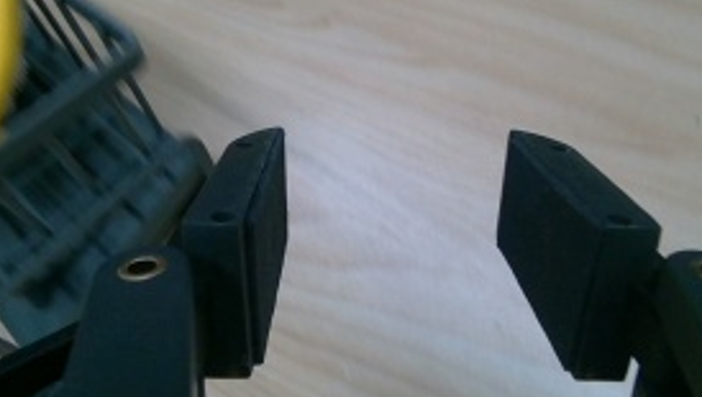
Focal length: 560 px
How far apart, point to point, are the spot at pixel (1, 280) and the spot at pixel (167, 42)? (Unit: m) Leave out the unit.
0.154
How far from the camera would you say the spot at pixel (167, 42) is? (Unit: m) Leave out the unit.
0.302
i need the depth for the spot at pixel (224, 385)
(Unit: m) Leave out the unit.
0.210
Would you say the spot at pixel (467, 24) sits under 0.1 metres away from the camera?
no
